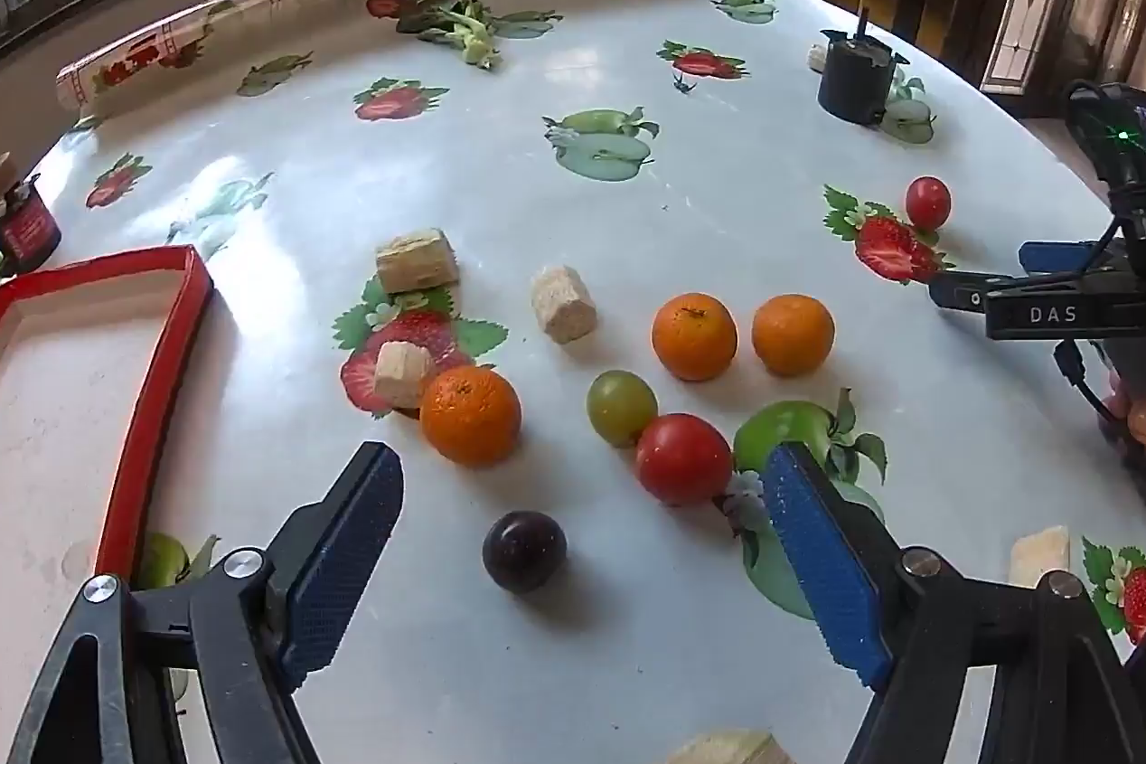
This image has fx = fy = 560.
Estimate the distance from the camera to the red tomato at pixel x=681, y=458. Maybe 17.4 centimetres.
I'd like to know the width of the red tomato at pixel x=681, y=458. It's about 3.3 centimetres across.
